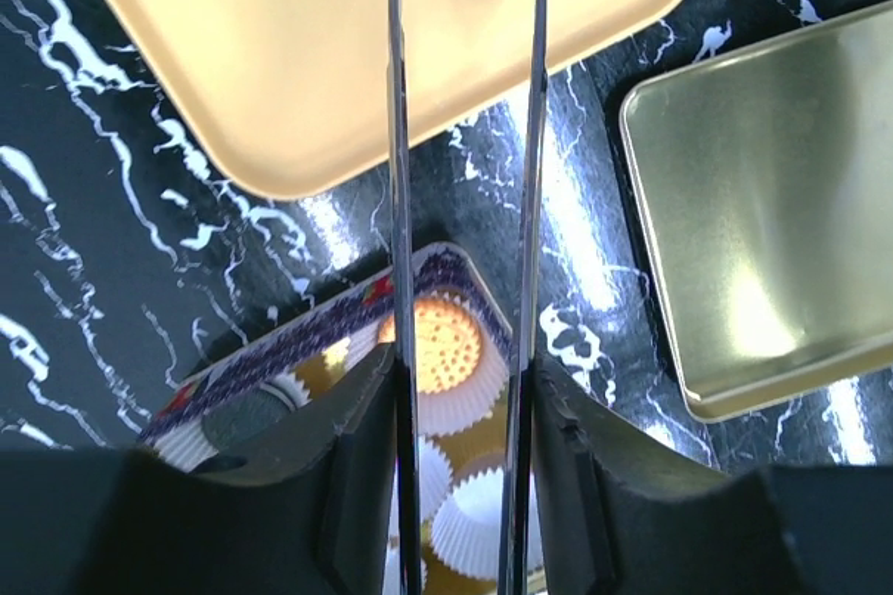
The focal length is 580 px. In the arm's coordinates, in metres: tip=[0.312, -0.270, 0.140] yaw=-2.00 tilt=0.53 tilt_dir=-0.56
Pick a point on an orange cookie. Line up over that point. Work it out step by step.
Orange cookie: pixel (443, 344)
Spot straight below the gripper: (449, 233)
Gap right in the image ≈ -0.003 m
Gap up in the image ≈ -0.051 m
Image right, in the arm's axes = (cos(yaw), sin(yaw)) = (cos(-2.00), sin(-2.00)) = (-0.416, -0.909)
Image up, in the arm's axes = (-sin(yaw), cos(yaw)) = (0.909, -0.416)
Move = gap right * image right + gap up * image up = -0.003 * (-0.416, -0.909) + (-0.051) * (0.909, -0.416) = (-0.045, 0.024) m
Target = tip + move = (0.312, -0.270) + (-0.045, 0.024) = (0.267, -0.246) m
Length of the move = sqrt((-0.045)^2 + 0.024^2) = 0.051 m
Already lined up (within 0.02 m)? 0.051 >= 0.02, so no
